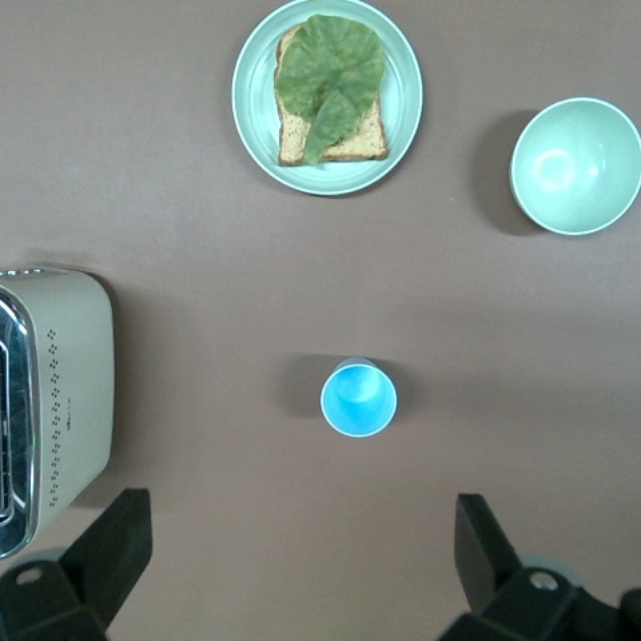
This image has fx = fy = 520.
**A stop to keep the toaster from being shoved away by the gripper should go on which side of the toaster, right or left, in the camera's view?**
left

**Suppose the bright-blue cup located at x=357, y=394 is moved to where the toaster now sits. Which way does it go in the image, right or left?**
left

